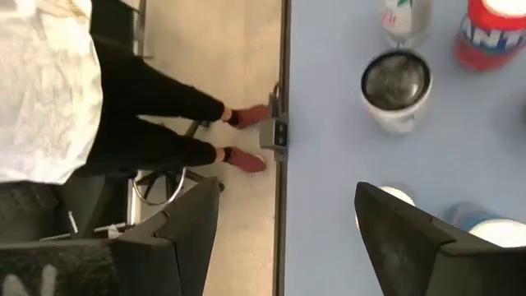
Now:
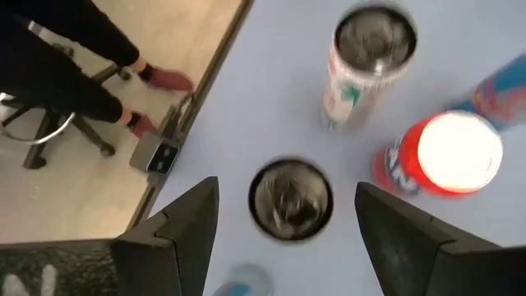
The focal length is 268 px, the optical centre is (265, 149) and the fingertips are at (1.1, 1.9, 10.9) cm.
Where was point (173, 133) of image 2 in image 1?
[279, 114]
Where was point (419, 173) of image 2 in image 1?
[494, 19]
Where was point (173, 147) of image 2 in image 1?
[283, 123]
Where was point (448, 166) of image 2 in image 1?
out of view
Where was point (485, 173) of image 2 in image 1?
out of view
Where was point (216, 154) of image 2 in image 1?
[317, 118]
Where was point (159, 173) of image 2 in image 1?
[281, 147]
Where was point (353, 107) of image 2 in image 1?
[411, 11]
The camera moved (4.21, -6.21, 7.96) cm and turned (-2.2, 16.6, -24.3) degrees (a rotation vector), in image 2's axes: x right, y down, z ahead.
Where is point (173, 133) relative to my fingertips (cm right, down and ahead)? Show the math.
Match in image 1: (279, 114)
Lens distortion: small
With the camera's turn undone = (279, 114) rotated by (2.2, -16.6, 24.3) degrees = (218, 95)
Shift in x = 218 − 173 = 45 px
Pixels from centre = 218 − 265 = -47 px
Depth = (focal length × move right − pixels from centre × move ahead) / shift = (268 × 4.21 − (-47) × 7.96) / 45 = (1128.28 − (-374.12)) / 45 = 1502.4 / 45 = 33.4 cm
Right of the camera = (x − centre x) × depth / focal length = (173 − 265) × 33.4 / 268 = -11.5 cm
Down from the camera = (y − centre y) × depth / focal length = (133 − 149) × 33.4 / 268 = -2.0 cm
Offset = (right, down, depth) − fingertips = (-11.5, -2.0, 33.4) − (1.1, 1.9, 10.9) = (-12.6, -3.9, 22.5) cm
If I closed now, would that point be between the fingertips? no
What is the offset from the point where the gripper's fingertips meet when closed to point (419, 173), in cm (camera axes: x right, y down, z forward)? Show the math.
Match in image 1: (494, 19)
Lens distortion: small
With the camera's turn undone = (494, 19) rotated by (2.2, -16.6, 24.3) degrees = (414, 105)
Shift in y = 105 − 173 = -68 px
Pixels from centre = 105 − 149 = -44 px
Depth = (focal length × move down − pixels from centre × move ahead) / shift = (268 × (-6.21) − (-44) × 7.96) / (-68) = (-1664.28 − (-350.24)) / (-68) = -1314.04 / (-68) = 19.3 cm
Right of the camera = (x − centre x) × depth / focal length = (419 − 265) × 19.3 / 268 = 11.1 cm
Down from the camera = (y − centre y) × depth / focal length = (173 − 149) × 19.3 / 268 = 1.7 cm
Offset = (right, down, depth) − fingertips = (11.1, 1.7, 19.3) − (1.1, 1.9, 10.9) = (10.0, -0.2, 8.4) cm
If I closed now, would that point be between the fingertips? no
